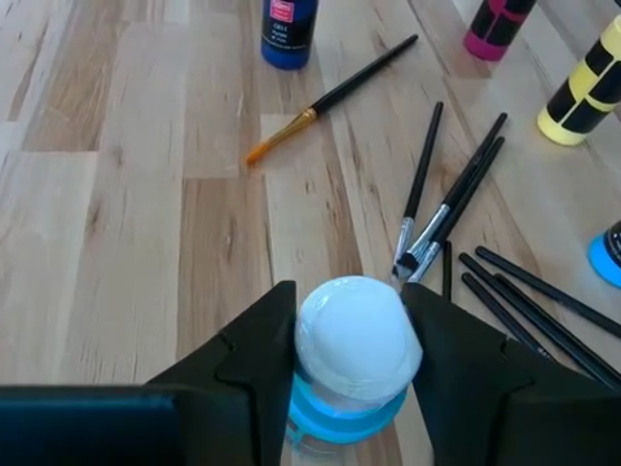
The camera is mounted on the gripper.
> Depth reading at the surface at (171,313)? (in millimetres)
About 183 mm.
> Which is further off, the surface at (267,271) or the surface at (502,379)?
Looks like the surface at (267,271).
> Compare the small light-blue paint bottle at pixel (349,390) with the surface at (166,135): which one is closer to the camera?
Closer: the small light-blue paint bottle at pixel (349,390)
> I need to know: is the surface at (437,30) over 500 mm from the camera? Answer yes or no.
No.
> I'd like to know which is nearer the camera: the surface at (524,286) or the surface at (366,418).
It's the surface at (366,418).
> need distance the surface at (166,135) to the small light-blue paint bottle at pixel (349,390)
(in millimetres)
198 mm
